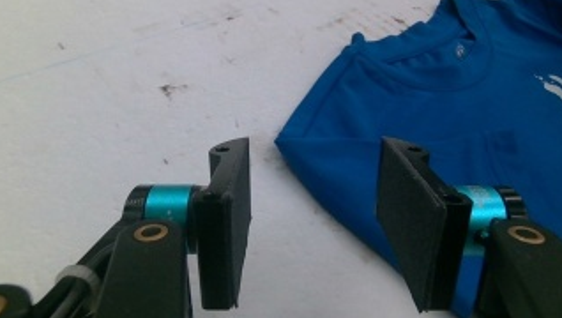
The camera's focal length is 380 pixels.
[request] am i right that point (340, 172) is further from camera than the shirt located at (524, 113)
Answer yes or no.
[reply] No
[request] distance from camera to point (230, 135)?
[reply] 0.175 m
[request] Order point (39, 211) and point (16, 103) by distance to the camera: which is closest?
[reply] Point (39, 211)
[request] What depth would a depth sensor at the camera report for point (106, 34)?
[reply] 0.202 m
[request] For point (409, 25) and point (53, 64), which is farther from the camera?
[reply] Point (409, 25)
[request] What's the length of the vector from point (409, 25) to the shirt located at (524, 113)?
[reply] 0.103 m
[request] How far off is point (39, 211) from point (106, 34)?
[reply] 0.110 m
